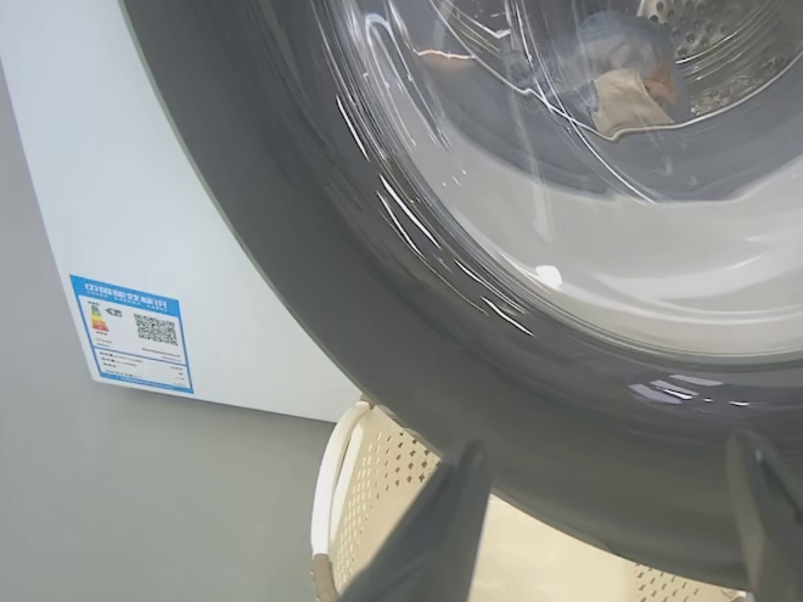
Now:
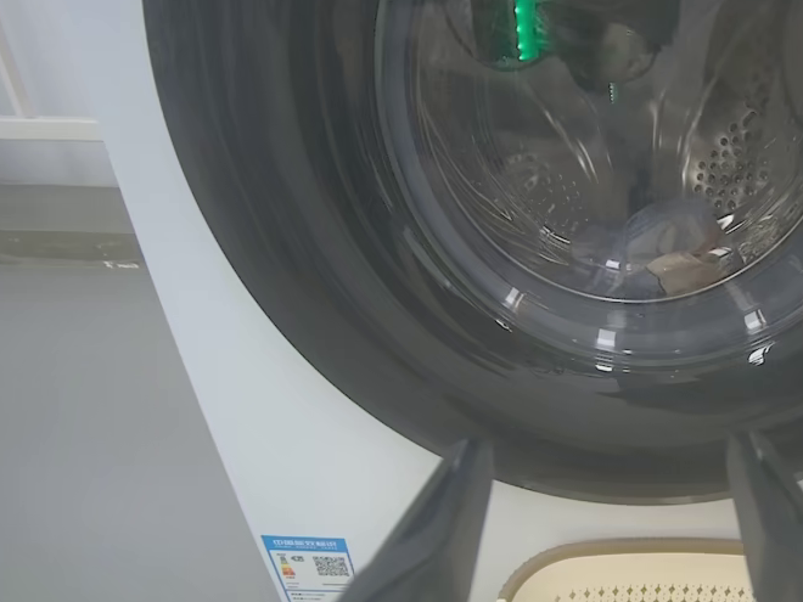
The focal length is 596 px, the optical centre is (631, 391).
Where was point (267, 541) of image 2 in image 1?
[76, 283]
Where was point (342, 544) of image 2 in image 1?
[174, 306]
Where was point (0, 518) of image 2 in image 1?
out of view
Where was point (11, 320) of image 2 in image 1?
out of view
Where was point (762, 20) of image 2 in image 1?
out of view
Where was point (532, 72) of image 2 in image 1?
out of view
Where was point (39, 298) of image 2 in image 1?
out of view
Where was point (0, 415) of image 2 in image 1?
out of view
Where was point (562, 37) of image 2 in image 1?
out of view
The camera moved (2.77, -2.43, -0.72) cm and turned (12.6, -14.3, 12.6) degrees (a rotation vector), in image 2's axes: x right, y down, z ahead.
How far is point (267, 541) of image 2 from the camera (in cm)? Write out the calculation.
Same point in image 1: (76, 283)
Lens distortion: too large to triangulate
Depth by eye: about 49.6 cm
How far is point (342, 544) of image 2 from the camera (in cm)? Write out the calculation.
Same point in image 1: (174, 306)
Lens distortion: too large to triangulate
Depth by eye: about 50.3 cm
